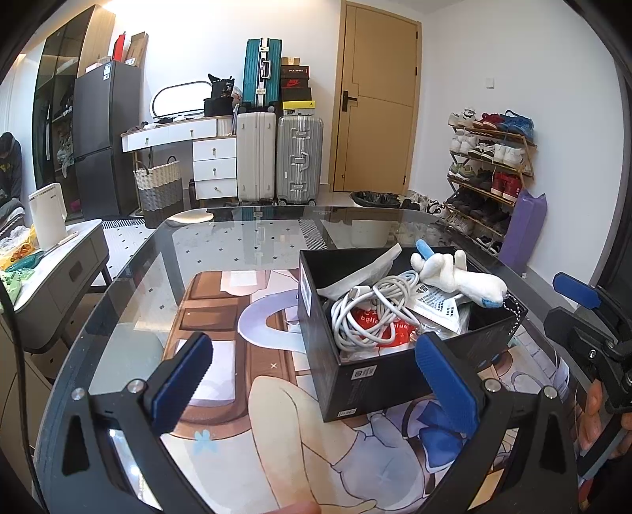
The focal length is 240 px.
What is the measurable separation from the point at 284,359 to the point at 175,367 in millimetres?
130

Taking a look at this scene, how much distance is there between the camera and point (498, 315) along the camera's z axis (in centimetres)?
17.4

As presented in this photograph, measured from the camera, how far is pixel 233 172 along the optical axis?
1689mm

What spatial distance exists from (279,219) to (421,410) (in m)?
0.424

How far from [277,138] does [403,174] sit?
1501 mm

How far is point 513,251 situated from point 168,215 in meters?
2.277

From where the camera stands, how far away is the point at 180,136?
1.435 m

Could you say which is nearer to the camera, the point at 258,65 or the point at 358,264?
the point at 358,264

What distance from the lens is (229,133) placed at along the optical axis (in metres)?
1.561

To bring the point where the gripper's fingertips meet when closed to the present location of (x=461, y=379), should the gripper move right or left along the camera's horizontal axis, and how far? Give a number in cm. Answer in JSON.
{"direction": "right", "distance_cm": 5.2}

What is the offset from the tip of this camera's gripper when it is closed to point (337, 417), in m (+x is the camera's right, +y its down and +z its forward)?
(0.015, 0.072, 0.012)

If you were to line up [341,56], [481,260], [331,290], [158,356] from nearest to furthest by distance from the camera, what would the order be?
[331,290] → [158,356] → [481,260] → [341,56]

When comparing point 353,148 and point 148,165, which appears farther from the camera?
point 353,148

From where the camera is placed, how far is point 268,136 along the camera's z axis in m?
1.587

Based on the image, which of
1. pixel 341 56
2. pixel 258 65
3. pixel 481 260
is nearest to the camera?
pixel 481 260

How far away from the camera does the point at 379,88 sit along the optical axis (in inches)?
74.96

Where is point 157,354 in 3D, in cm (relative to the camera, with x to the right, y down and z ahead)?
(-14.4, 8.3, 17.5)

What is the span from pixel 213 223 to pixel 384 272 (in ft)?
1.260

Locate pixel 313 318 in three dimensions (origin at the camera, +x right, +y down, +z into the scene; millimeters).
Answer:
(-1, 37, 160)

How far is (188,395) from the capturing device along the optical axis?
0.242 ft

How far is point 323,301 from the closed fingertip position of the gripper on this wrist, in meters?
0.029

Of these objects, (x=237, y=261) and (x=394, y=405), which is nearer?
(x=394, y=405)

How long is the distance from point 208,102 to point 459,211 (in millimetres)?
2054

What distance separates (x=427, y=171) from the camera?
2.155 m

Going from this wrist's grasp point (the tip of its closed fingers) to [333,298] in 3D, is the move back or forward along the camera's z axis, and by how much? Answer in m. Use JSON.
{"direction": "forward", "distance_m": 0.023}

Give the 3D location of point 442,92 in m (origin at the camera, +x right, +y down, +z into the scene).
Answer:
(1.203, -1.614, 1.640)

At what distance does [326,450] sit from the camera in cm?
12.5
